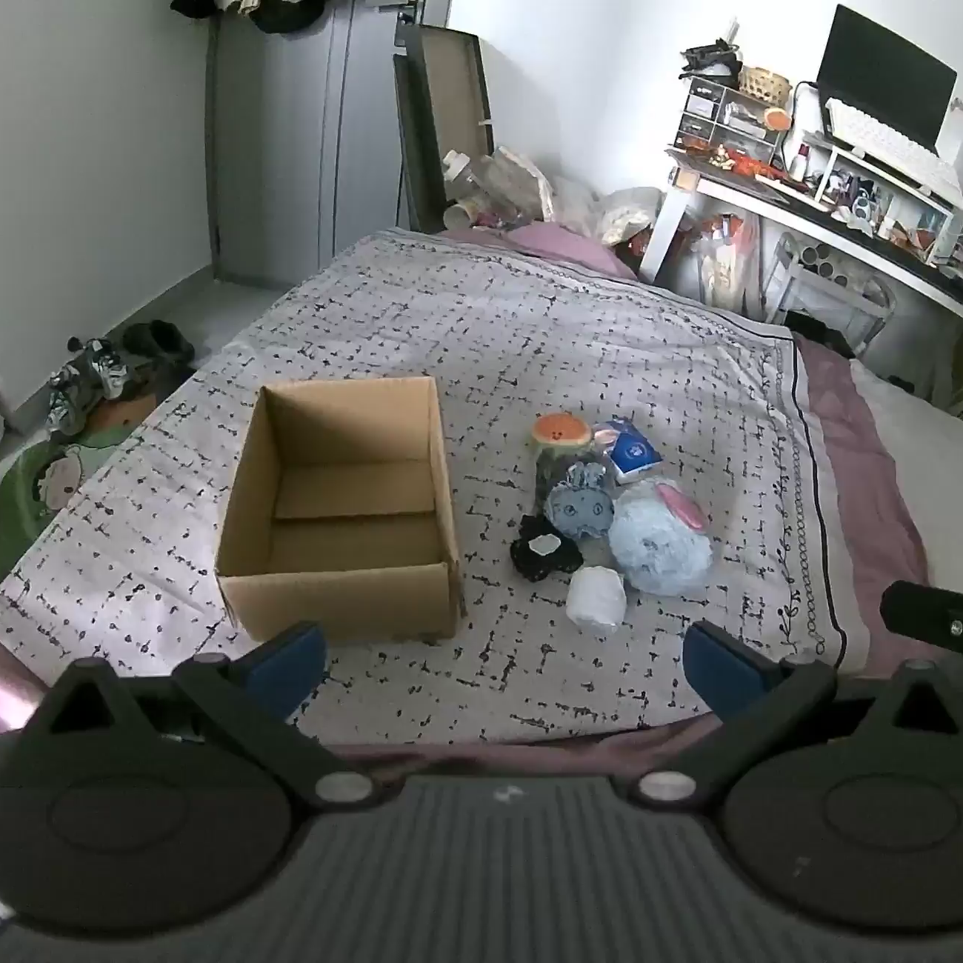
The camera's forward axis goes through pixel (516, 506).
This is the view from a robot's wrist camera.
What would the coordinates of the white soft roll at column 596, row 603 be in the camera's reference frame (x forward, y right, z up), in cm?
(39.7, 6.6, -8.0)
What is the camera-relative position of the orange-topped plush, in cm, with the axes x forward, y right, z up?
(53.2, 5.1, 6.2)
